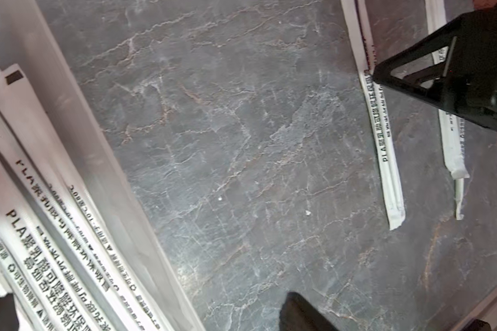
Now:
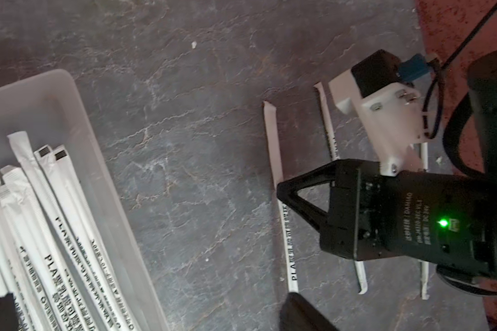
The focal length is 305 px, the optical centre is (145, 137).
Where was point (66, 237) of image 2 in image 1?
[34, 185]
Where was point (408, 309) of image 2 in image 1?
[442, 231]
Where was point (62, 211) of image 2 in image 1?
[25, 152]
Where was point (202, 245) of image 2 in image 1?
[213, 182]
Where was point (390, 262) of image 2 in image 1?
[423, 183]
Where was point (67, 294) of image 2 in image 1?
[43, 257]
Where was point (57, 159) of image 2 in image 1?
[10, 82]
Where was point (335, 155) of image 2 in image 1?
[360, 63]
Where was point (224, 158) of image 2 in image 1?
[233, 74]
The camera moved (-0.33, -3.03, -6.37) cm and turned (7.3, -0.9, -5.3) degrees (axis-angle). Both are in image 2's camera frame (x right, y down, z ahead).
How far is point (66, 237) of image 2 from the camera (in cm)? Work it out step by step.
In image 1: (34, 185)
Lens distortion: small, but non-square pixels can throw off triangulation
Depth ≈ 23.6 cm
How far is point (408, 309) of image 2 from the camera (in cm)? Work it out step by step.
In image 1: (442, 231)
Lens distortion: small, but non-square pixels can throw off triangulation
Depth ≈ 39.4 cm
